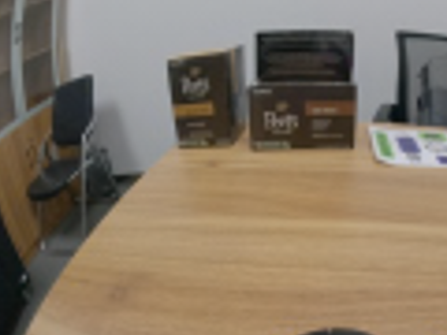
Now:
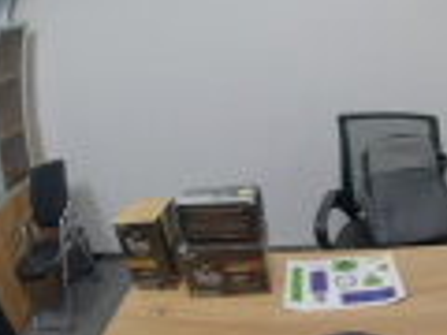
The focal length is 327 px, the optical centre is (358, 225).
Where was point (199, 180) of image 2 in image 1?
hidden
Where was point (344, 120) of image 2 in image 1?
[403, 38]
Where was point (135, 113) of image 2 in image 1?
[175, 28]
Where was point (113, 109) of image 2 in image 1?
[151, 25]
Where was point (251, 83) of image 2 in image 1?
[302, 1]
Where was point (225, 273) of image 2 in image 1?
[304, 116]
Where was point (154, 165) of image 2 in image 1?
hidden
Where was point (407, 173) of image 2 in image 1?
out of view
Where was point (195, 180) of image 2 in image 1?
hidden
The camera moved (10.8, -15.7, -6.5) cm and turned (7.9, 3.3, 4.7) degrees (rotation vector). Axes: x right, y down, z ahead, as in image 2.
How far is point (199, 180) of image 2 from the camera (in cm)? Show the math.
Same point in image 1: hidden, so can't triangulate
Estimated depth ≈ 163.2 cm
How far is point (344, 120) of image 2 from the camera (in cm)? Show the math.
Same point in image 1: (403, 38)
Lens distortion: too large to triangulate
Estimated depth ≈ 125.2 cm
